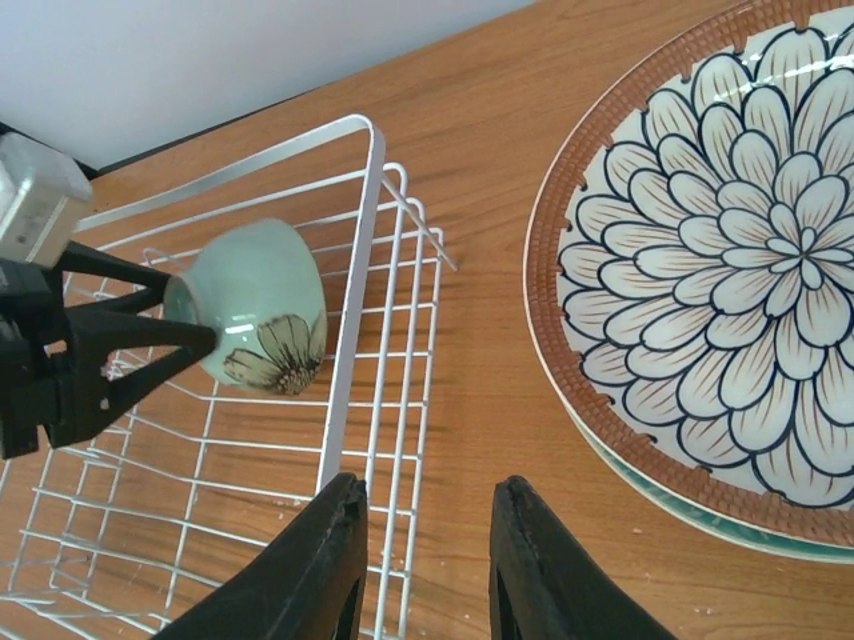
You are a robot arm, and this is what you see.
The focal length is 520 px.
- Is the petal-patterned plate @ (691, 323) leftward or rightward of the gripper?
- right
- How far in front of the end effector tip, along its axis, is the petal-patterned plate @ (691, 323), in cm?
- Looks like 12 cm.
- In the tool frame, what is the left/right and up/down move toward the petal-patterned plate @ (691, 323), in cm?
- It's 11 cm to the right and 3 cm down.
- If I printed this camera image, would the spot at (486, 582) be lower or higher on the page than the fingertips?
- In the camera image, the spot at (486, 582) appears lower than the fingertips.
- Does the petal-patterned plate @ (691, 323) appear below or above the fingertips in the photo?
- The petal-patterned plate @ (691, 323) appears above the fingertips in the photo.
